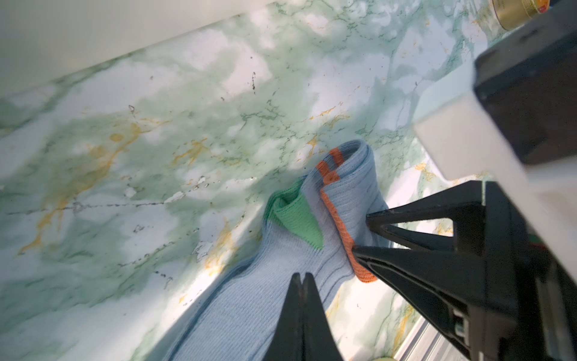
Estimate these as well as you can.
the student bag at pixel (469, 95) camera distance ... not in the image
the socks at pixel (249, 312) z distance from camera ... 5.3 in
camera depth of the surface at (301, 77) ... 6.5 in
the surface at (453, 128) depth ... 2.5 in
